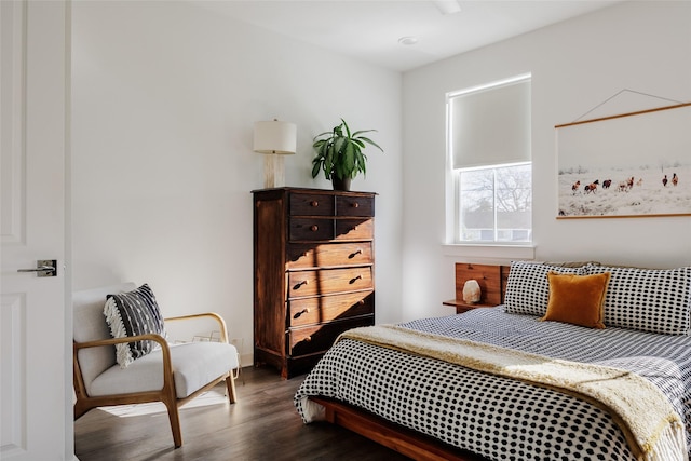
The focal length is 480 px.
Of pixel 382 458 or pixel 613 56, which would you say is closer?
pixel 382 458

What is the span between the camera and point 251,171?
3.90 m

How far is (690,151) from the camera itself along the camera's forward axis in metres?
3.21

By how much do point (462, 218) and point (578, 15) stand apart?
76.2 inches

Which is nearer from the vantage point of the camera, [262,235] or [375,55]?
[262,235]

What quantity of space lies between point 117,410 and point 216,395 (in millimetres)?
592

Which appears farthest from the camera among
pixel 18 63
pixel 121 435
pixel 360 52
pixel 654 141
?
pixel 360 52

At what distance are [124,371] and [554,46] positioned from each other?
3.87 m

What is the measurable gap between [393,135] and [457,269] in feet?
5.07

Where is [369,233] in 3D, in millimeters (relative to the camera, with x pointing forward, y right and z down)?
(4148, 209, 28)

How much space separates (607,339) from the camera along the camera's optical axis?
2.67 metres

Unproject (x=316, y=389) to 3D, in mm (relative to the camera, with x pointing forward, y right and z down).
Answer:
(2623, -156, 865)

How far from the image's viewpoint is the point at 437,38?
417 cm

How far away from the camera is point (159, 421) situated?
2.74 meters

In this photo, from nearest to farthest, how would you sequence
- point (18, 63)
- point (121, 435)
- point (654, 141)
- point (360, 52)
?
point (18, 63), point (121, 435), point (654, 141), point (360, 52)

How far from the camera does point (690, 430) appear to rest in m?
2.02

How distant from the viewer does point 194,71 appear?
11.8 feet

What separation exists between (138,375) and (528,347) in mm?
1990

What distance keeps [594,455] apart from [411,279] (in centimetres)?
340

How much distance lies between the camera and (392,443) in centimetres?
229

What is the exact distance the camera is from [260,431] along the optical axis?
103 inches

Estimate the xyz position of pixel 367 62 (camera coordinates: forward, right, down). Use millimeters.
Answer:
(4738, 218, -1658)

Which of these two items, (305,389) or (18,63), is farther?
(305,389)
